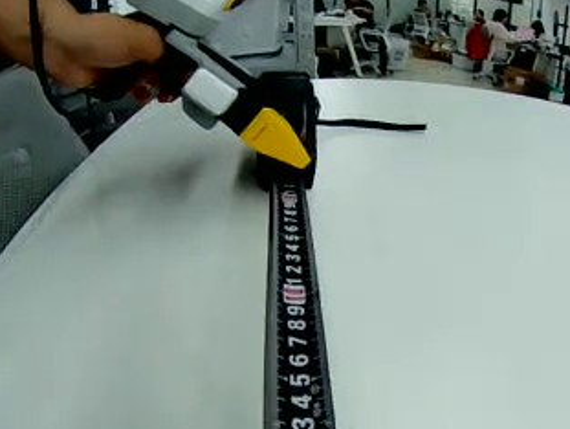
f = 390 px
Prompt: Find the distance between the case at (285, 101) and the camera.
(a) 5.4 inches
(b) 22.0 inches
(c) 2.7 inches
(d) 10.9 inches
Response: (d)

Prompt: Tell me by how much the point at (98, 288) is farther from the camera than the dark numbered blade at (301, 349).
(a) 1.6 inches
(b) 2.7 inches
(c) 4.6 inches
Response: (b)

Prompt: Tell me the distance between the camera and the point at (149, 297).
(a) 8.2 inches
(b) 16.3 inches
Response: (a)

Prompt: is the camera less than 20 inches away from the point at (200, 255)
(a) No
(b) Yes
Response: (b)

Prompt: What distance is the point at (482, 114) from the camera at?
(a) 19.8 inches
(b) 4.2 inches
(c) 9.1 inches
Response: (a)

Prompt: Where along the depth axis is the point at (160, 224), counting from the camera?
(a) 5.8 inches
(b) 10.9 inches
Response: (b)

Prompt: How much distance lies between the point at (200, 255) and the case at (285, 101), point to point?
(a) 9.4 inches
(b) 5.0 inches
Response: (b)

